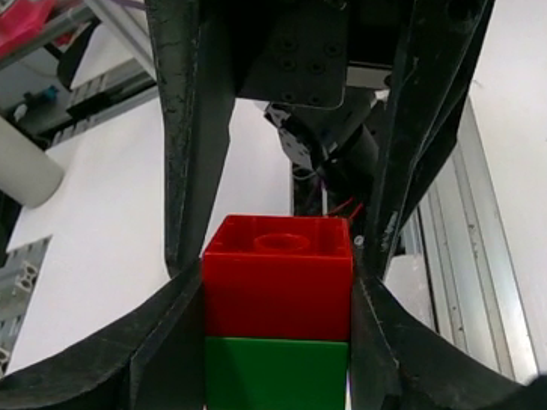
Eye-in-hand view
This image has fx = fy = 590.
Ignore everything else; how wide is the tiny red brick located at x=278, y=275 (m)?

approx. 0.032 m

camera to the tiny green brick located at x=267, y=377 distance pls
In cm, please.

approx. 12.9 cm

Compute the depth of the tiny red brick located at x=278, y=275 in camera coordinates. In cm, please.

approx. 12.7 cm

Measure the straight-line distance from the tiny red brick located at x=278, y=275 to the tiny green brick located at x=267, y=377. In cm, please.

approx. 2.3 cm

